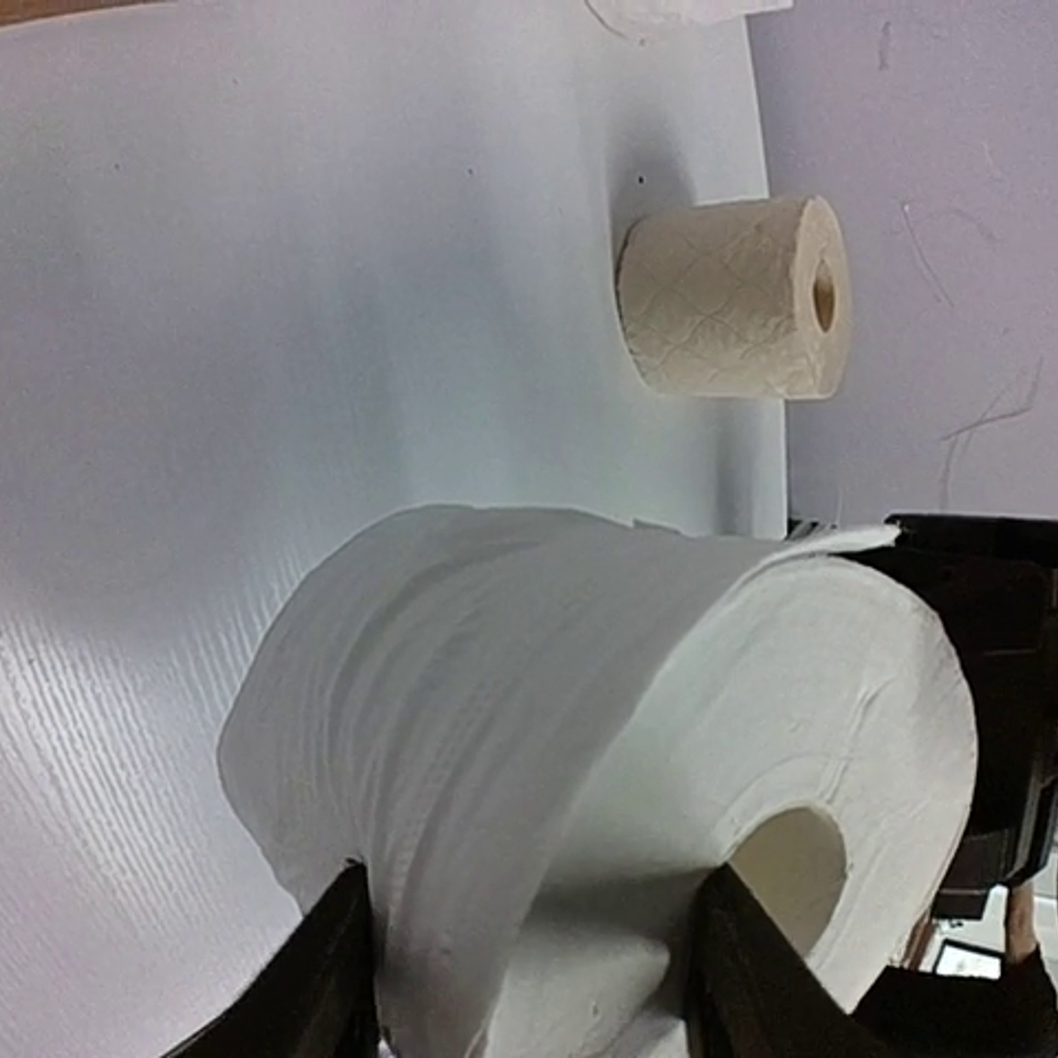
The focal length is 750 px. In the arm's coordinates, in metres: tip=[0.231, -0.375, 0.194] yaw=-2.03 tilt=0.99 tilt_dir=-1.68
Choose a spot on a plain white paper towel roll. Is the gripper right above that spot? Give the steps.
Plain white paper towel roll: pixel (541, 715)
Spot straight below the gripper: (534, 904)
Offset right in the picture ≈ -0.007 m
Offset up in the picture ≈ 0.034 m
Picture right, in the arm's axes = (cos(yaw), sin(yaw)) = (cos(-2.03), sin(-2.03)) = (-0.443, -0.896)
Picture up, in the arm's axes = (-sin(yaw), cos(yaw)) = (0.896, -0.443)
Move = offset right · picture right + offset up · picture up = -0.007 · (-0.443, -0.896) + 0.034 · (0.896, -0.443) = (0.034, -0.009) m
New position = tip + move = (0.231, -0.375) + (0.034, -0.009) = (0.265, -0.384) m
Length of the move = √(0.034² + (-0.009)²) = 0.035 m
Lined up (within 0.02 m)? 0.035 ≥ 0.02, so no
